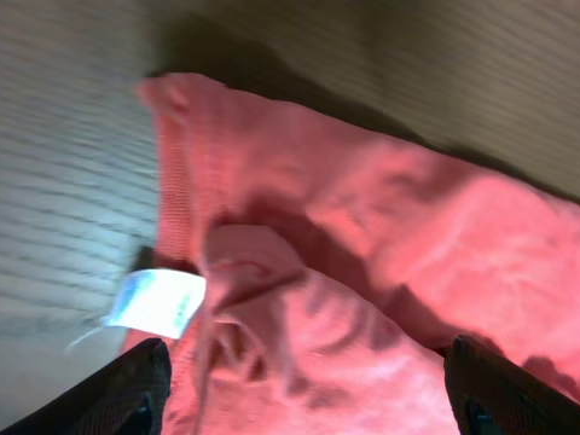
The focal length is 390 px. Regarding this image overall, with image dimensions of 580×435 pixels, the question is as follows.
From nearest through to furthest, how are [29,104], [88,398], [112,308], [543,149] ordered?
[88,398] → [29,104] → [112,308] → [543,149]

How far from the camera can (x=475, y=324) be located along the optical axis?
20.6 centimetres

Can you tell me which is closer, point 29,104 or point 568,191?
point 29,104

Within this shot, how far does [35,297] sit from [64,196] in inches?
1.75

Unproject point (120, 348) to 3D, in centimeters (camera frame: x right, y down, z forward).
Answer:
(-7.4, 5.7, 17.3)

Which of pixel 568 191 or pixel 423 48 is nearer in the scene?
pixel 423 48

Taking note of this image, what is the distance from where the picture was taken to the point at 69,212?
0.497 feet

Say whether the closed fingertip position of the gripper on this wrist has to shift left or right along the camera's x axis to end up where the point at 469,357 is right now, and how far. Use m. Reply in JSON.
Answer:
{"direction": "right", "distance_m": 0.036}

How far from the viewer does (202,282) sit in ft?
0.54

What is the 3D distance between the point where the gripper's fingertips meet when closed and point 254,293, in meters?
0.05

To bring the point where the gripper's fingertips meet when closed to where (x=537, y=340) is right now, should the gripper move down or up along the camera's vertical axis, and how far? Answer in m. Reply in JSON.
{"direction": "down", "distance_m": 0.037}

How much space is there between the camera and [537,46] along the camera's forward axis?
0.534 ft

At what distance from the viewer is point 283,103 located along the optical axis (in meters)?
0.15

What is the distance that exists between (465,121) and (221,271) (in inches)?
4.77

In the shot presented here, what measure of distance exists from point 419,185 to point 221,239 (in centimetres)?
8.8

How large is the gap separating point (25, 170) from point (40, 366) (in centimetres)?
8.4

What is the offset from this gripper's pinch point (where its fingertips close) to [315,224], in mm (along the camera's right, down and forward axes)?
(7, -31, 72)

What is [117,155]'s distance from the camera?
0.15 m

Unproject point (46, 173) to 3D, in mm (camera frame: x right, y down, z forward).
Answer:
(-88, -16, 146)

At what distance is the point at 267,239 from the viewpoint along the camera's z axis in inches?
5.97

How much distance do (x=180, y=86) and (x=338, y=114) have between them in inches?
2.40

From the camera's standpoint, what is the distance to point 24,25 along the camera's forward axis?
131 mm

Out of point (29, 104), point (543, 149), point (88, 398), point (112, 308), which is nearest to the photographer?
point (88, 398)

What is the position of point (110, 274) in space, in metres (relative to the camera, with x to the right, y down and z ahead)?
(-0.073, 0.023, 0.162)

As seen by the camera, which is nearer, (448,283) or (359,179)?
(359,179)

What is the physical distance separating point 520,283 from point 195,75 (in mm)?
188

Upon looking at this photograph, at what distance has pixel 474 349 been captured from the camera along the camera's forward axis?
0.08 metres
